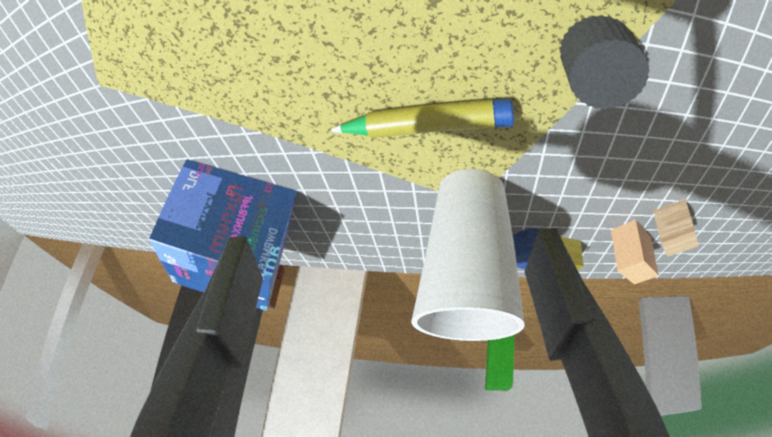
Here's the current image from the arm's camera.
The block @ (634, 252) sideways from the fingers: how far (centimeters)? Roughly is fine. Answer: Relative to the jaws, the side-to-side position of the block @ (634, 252) is 19 cm right.
The marker sideways from the fingers: how far (centimeters)? Roughly is fine. Answer: Relative to the jaws, the side-to-side position of the marker is 2 cm right.
The box @ (216, 217) sideways from the fingers: how far (centimeters)? Roughly is fine. Answer: Relative to the jaws, the side-to-side position of the box @ (216, 217) is 13 cm left.
The cube @ (675, 228) sideways from the fingers: how far (centimeters)? Roughly is fine. Answer: Relative to the jaws, the side-to-side position of the cube @ (675, 228) is 22 cm right.
The cup sideways from the fingers: how far (centimeters)? Roughly is fine. Answer: Relative to the jaws, the side-to-side position of the cup is 4 cm right.
